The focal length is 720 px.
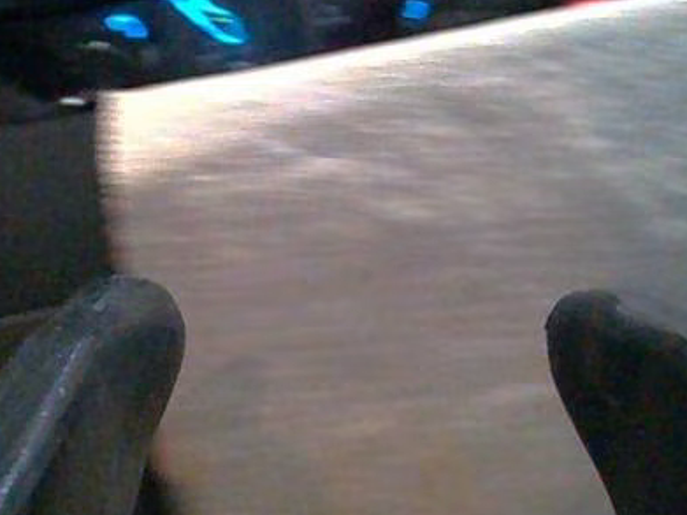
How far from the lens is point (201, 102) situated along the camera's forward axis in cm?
20.7

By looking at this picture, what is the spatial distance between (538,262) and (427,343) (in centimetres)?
4.7

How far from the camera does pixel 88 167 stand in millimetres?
200

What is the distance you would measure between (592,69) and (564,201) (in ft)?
0.145

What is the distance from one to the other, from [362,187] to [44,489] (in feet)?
0.554

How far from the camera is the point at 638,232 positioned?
25.7cm

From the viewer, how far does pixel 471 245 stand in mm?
236

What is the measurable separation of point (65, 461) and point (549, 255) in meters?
0.207

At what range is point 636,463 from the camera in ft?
0.273

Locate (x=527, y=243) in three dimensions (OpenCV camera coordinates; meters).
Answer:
(0.062, -0.005, 0.243)

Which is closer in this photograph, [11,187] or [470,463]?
[11,187]

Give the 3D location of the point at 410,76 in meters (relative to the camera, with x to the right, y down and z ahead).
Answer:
(0.020, -0.055, 0.219)

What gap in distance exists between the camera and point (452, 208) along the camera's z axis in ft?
0.758

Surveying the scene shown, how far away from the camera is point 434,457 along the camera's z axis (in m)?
0.258

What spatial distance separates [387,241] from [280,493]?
94 millimetres

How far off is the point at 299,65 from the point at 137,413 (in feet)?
0.506

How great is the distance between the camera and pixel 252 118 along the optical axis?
20.9 cm

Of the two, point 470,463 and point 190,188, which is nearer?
point 190,188

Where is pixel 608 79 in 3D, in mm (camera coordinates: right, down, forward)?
(88, -59, 240)

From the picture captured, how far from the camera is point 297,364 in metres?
0.231
